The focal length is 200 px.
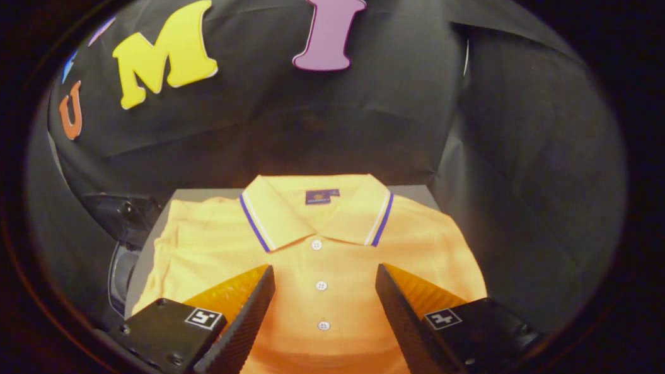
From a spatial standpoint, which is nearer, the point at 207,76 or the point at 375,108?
the point at 207,76

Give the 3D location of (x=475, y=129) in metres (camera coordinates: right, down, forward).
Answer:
(0.351, -0.161, 0.385)

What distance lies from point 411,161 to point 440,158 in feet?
0.296

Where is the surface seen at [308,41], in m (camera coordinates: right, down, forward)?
(-0.057, -0.414, 0.371)

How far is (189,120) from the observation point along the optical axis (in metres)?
0.433

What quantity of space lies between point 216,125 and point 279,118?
0.182m

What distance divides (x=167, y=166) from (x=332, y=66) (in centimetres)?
62.0

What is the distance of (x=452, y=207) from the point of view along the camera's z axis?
0.496 m

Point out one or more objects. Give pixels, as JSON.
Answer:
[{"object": "folded orange polo shirt", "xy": [323, 255]}]

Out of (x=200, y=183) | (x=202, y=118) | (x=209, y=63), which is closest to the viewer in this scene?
(x=209, y=63)

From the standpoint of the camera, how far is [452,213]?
0.494 metres

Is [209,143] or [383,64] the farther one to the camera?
[209,143]

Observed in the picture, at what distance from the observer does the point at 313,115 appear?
52.0 centimetres

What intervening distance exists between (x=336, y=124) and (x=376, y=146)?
146 mm

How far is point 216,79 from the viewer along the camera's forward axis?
1.251 feet

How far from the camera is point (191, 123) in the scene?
1.454 feet

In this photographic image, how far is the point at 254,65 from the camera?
386 millimetres

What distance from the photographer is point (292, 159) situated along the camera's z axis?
59.7cm
